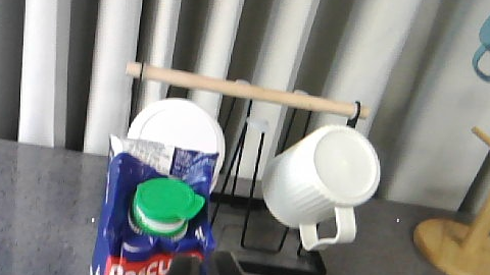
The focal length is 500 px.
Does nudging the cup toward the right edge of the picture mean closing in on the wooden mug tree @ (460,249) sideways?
yes

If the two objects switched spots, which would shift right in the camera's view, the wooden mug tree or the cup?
the cup

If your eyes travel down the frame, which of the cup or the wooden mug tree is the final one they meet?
the wooden mug tree

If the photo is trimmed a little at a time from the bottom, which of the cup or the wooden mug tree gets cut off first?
the wooden mug tree

